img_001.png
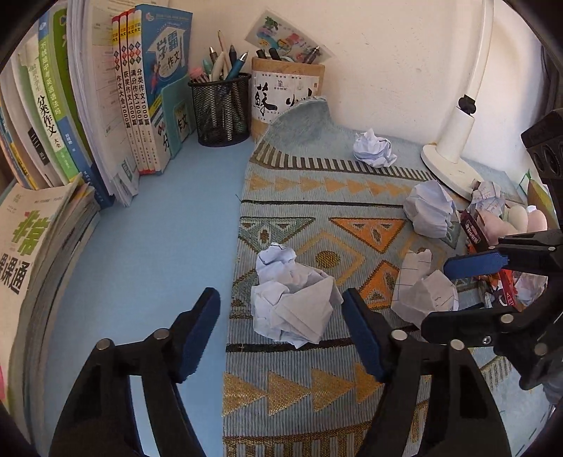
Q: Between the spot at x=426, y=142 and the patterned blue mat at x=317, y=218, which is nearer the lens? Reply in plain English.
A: The patterned blue mat at x=317, y=218 is in front.
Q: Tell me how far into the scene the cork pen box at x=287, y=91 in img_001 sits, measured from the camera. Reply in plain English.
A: Roughly 21.6 cm.
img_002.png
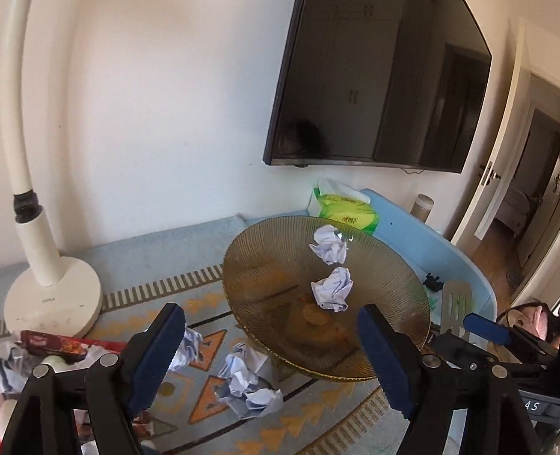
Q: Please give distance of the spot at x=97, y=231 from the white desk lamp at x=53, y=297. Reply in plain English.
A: I'd say 13.4 cm.
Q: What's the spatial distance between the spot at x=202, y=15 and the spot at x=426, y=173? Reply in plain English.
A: Roughly 93.2 cm in a straight line.
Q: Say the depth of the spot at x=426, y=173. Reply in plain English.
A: It's roughly 89.9 cm from the lens.
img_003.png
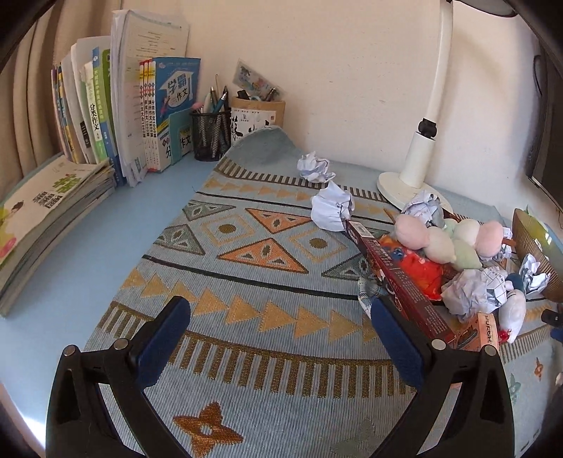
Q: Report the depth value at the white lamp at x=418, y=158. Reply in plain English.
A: It's roughly 31.3 cm from the lens.
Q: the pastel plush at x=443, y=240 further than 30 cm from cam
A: No
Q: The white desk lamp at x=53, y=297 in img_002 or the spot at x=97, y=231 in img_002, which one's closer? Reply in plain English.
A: Pretty sure it's the white desk lamp at x=53, y=297 in img_002.
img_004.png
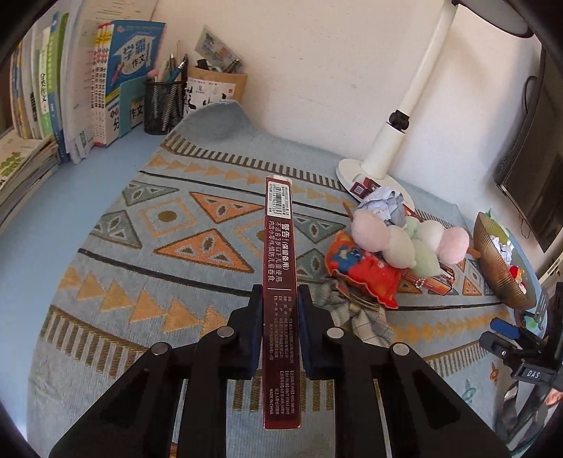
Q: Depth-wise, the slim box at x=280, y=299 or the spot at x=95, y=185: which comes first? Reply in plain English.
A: The slim box at x=280, y=299 sits closer.
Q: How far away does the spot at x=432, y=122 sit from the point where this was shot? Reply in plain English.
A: I'd say 33.1 cm.
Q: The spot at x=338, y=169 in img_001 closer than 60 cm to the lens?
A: Yes
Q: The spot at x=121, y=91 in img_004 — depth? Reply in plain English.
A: Looks like 21.8 cm.
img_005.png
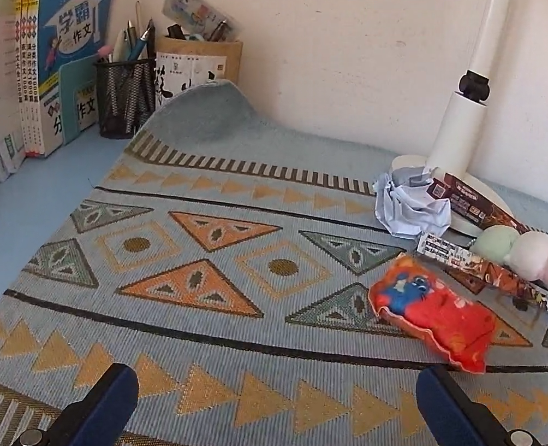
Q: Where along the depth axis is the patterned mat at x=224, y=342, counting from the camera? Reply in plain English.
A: About 16.3 cm.
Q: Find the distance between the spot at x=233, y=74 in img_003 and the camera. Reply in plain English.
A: Somewhere near 33.9 cm.
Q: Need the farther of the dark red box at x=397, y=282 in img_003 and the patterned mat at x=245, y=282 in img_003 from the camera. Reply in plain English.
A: The patterned mat sits farther back.
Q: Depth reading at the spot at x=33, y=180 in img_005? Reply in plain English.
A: It's roughly 28.1 cm from the lens.
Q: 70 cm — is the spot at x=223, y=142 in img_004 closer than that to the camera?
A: Yes
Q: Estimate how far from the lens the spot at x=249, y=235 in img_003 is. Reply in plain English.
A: The depth is 23.2 cm.
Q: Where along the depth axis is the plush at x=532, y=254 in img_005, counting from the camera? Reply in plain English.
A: I'd estimate 19.8 cm.
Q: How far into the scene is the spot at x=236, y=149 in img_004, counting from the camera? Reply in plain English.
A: That's 32.0 cm.
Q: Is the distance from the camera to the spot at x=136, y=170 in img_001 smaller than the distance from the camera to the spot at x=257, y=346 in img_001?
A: No
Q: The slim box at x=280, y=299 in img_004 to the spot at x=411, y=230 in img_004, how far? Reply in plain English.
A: About 21.7 cm, straight-line.
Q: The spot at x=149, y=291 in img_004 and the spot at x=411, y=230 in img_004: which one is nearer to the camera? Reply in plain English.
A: The spot at x=149, y=291 in img_004, it seems.
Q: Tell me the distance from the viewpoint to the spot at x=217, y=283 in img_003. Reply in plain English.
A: Estimated at 18.0 cm.
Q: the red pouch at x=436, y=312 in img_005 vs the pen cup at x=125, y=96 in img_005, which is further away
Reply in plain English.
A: The pen cup is the farther one.
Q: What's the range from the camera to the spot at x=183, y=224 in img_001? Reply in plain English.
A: 18.4 cm, roughly.
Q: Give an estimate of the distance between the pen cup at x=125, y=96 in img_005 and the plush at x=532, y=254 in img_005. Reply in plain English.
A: Close to 43.8 cm.
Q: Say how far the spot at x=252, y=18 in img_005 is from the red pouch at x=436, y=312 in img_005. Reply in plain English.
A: That's roughly 37.5 cm.
